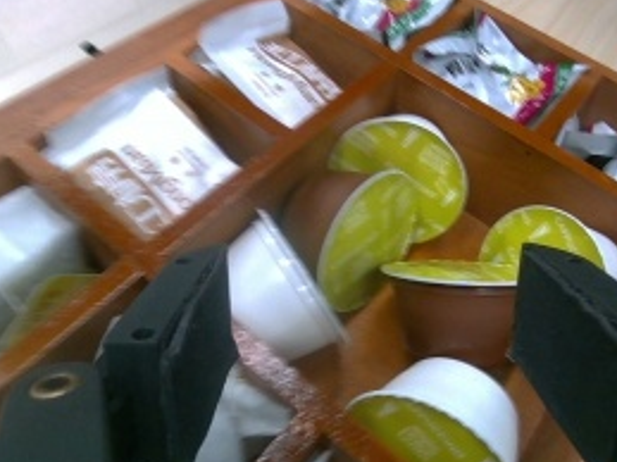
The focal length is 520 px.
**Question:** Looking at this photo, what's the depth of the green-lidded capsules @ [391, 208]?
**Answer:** 0.182 m

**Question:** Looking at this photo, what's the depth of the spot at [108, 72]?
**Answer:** 0.190 m

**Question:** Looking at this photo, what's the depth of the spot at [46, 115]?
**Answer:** 0.174 m

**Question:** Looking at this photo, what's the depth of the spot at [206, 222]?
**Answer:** 0.154 m

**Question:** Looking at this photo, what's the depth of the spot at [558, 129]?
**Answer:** 0.196 m

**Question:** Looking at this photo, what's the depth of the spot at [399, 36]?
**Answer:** 0.219 m

